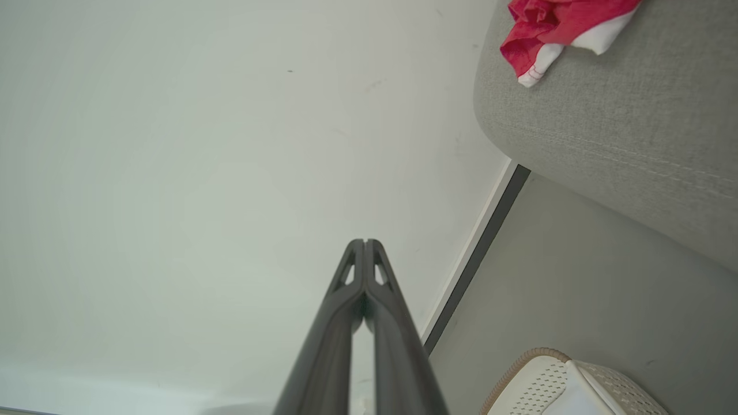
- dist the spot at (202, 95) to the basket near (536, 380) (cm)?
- Approx. 78.5 centimetres
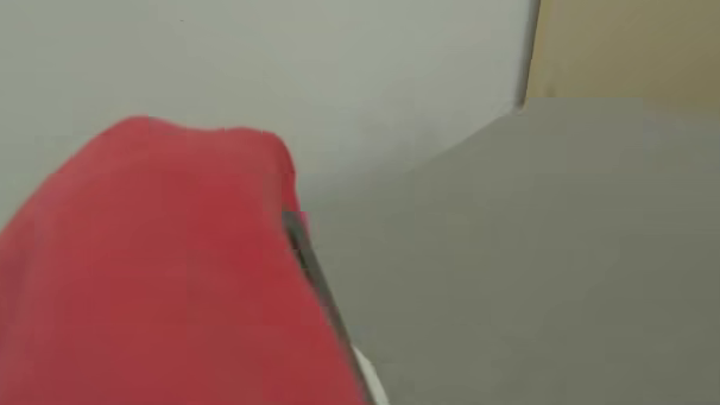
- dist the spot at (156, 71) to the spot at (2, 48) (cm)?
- Approx. 14.8 centimetres
